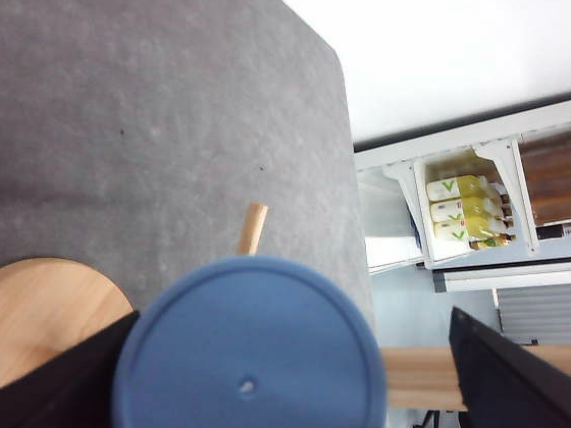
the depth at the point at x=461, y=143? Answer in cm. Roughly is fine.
Roughly 151 centimeters from the viewpoint.

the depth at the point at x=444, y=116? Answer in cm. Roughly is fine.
Roughly 147 centimeters from the viewpoint.

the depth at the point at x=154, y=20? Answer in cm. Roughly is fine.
Roughly 46 centimeters from the viewpoint.

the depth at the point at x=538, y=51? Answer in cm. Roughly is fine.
Roughly 104 centimeters from the viewpoint.

